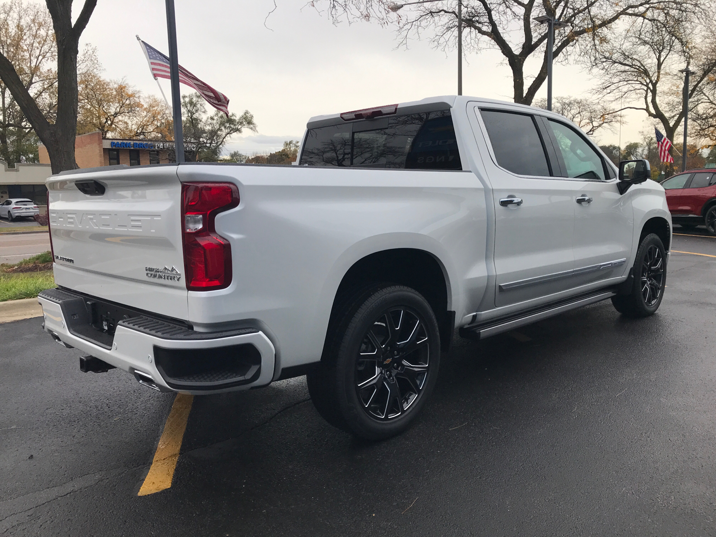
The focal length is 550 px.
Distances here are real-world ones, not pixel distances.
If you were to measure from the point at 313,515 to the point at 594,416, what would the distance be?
193 cm

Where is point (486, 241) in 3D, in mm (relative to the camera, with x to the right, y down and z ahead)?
(833, -173, 3541)

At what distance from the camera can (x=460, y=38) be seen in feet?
63.3

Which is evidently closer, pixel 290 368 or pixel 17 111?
pixel 290 368

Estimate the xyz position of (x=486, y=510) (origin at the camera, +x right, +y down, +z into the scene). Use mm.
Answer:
(575, 1084, 2438)

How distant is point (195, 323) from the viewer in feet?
7.60

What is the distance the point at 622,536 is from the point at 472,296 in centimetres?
161

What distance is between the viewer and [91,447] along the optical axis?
3072 mm

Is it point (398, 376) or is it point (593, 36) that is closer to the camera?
point (398, 376)

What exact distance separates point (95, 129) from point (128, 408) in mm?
62067

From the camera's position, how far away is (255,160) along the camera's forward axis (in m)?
6.59

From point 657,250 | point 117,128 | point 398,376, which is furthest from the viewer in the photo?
point 117,128

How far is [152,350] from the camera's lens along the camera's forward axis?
2.32m

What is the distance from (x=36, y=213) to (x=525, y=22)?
3300cm

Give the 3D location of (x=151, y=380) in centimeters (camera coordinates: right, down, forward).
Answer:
(-90, 49, 239)

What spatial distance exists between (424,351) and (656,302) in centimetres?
369

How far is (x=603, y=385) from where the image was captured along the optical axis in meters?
3.89

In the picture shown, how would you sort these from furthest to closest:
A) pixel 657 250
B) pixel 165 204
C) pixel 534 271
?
pixel 657 250 → pixel 534 271 → pixel 165 204

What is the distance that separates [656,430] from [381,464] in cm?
166

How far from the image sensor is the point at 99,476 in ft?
9.07

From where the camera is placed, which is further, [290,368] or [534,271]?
[534,271]

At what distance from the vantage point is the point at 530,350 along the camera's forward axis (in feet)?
15.6

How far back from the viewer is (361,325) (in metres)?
2.79
